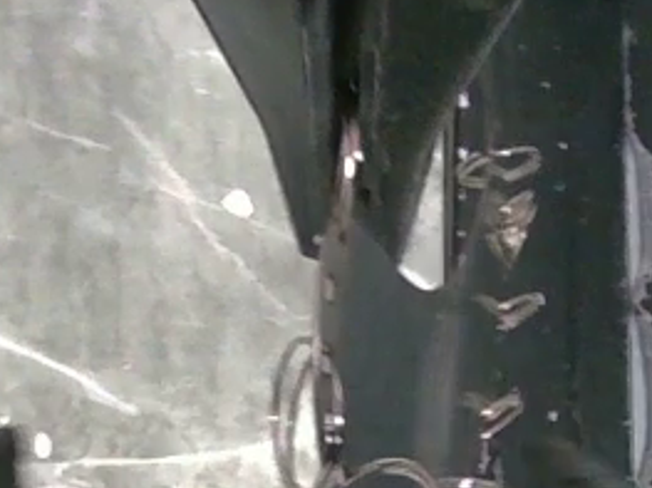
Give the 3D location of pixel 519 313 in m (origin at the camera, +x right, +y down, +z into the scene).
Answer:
(0.067, 0.025, 0.372)

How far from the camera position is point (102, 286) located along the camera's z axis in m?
0.366

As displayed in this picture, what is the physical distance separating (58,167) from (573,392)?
0.196 metres

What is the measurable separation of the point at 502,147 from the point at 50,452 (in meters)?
0.190

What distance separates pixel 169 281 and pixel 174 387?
3.7 centimetres

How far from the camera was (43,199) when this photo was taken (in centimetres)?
37.4

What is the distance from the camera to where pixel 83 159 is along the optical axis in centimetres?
37.9

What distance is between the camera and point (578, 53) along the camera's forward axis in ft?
1.319

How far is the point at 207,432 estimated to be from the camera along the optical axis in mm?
355

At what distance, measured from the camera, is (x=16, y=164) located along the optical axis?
0.376m

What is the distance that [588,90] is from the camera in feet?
1.307

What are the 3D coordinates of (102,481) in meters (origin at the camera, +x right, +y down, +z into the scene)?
(-0.074, 0.079, 0.348)

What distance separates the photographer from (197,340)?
363 millimetres

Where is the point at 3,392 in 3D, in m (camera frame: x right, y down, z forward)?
(-0.108, 0.050, 0.353)

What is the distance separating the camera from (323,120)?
0.145 m
